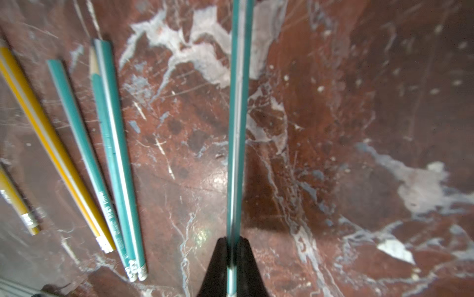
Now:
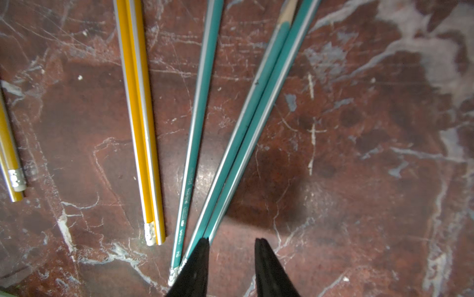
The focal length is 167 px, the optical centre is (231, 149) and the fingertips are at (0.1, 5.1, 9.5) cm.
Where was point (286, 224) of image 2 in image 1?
[179, 221]
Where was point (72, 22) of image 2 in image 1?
[10, 110]
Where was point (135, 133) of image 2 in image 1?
[62, 174]
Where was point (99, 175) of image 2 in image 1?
[66, 207]
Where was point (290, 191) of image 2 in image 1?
[169, 195]
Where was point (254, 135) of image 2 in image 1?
[119, 159]
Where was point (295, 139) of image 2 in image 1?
[151, 153]
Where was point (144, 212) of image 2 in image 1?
[92, 229]
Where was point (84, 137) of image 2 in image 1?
[48, 183]
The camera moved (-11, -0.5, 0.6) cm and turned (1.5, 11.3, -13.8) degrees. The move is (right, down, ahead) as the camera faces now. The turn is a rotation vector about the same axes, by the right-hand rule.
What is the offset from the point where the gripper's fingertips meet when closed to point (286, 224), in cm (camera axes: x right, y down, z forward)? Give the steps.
Same point in image 1: (179, 221)
Lens distortion: small
Corrected for the turn = (179, 221) rotated by (-1.5, -11.3, 13.8) degrees = (121, 213)
Disparity in x = 121 - 286 = -165 px
Pixels from centre = 121 - 231 = -110 px
Depth = (focal length · move right - pixels from centre · move ahead) / disparity = (167 · (-11) - (-110) · 0.6) / (-165) = (-1837 - (-66)) / (-165) = -1771 / (-165) = 10.7 cm
Right of the camera ≈ 3.5 cm
Down from the camera ≈ 4.5 cm
Offset = (right, down, depth) - fingertips = (3.5, 4.5, 10.7) - (0.1, 5.1, 9.5) = (3.4, -0.6, 1.2) cm
Would closing now pinch that exact spot? maybe
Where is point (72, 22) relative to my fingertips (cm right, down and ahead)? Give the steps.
Same point in image 1: (10, 110)
Lens distortion: small
Corrected for the turn = (10, 110) rotated by (-1.5, -11.3, 13.8) degrees = (-86, 27)
Disparity in x = -86 - 72 = -158 px
Pixels from centre = -86 - 231 = -317 px
Depth = (focal length · move right - pixels from centre · move ahead) / disparity = (167 · (-11) - (-317) · 0.6) / (-158) = (-1837 - (-190.2)) / (-158) = -1646.8 / (-158) = 10.4 cm
Right of the camera ≈ -9.9 cm
Down from the camera ≈ -7.4 cm
Offset = (right, down, depth) - fingertips = (-9.9, -7.4, 10.4) - (0.1, 5.1, 9.5) = (-10.0, -12.5, 0.9) cm
Would closing now pinch that exact spot? no
